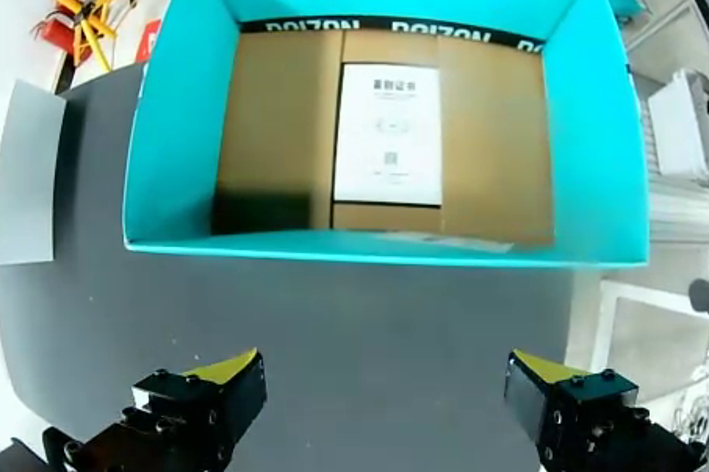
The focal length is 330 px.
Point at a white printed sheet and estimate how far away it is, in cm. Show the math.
Location: (387, 135)
Edge pixels: (338, 132), (440, 136)
Apparent size = √((440 - 338)² + (136 - 132)²) = 102 px
Real size ≈ 11.1 cm
Distance from the camera = focal length · real size / apparent size = 330 · 11.1 / 102 = 35.9 cm
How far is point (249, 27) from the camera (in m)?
0.322
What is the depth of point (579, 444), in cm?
6.1
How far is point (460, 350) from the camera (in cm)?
35.4
